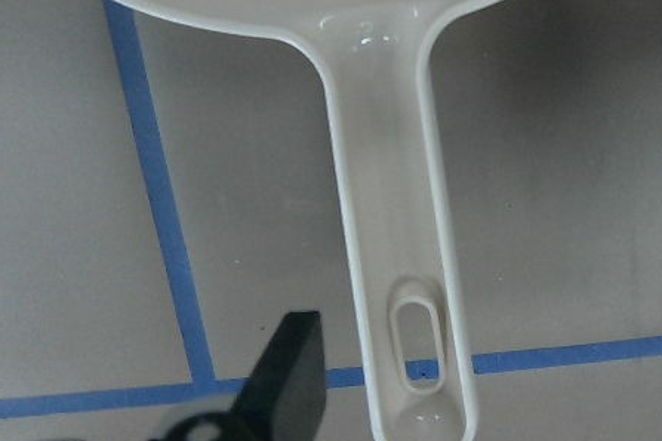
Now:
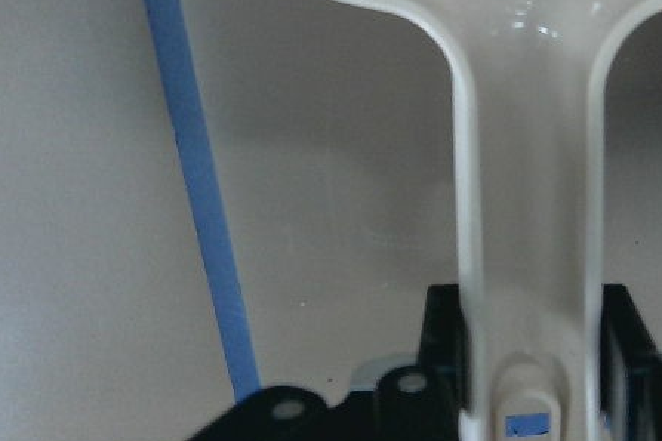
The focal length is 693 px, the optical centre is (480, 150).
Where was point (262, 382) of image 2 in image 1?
[206, 329]
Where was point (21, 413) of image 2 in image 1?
[8, 360]
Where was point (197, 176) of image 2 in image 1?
[149, 155]
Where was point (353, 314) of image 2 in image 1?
[279, 270]
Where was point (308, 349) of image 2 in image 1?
[243, 302]
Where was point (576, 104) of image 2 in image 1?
[404, 72]
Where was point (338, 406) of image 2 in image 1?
on the gripper
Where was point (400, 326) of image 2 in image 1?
[318, 280]
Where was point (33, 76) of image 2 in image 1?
[20, 75]
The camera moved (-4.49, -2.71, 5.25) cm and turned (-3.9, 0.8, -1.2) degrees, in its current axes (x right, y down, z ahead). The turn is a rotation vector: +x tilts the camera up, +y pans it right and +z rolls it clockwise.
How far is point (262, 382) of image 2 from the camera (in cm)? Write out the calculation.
Same point in image 1: (206, 329)
Lens distortion: small
Without the rotation = (206, 329) rotated by (3.9, -0.8, 1.2) degrees = (196, 275)
Parallax in y = 275 − 382 = -107 px
Pixels from centre = 275 − 150 = 125 px
Depth = (focal length × move down − pixels from centre × move ahead) / parallax = (693 × (-2.71) − 125 × 5.25) / (-107) = (-1878.03 − 656.25) / (-107) = -2534.28 / (-107) = 23.7 cm
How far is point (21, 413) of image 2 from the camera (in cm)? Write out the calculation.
Same point in image 1: (8, 360)
Lens distortion: small
Without the rotation = (8, 360) rotated by (3.9, -0.8, 1.2) degrees = (-2, 301)
Parallax in y = 301 − 413 = -112 px
Pixels from centre = 301 − 150 = 151 px
Depth = (focal length × move down − pixels from centre × move ahead) / parallax = (693 × (-2.71) − 151 × 5.25) / (-112) = (-1878.03 − 792.75) / (-112) = -2670.78 / (-112) = 23.8 cm
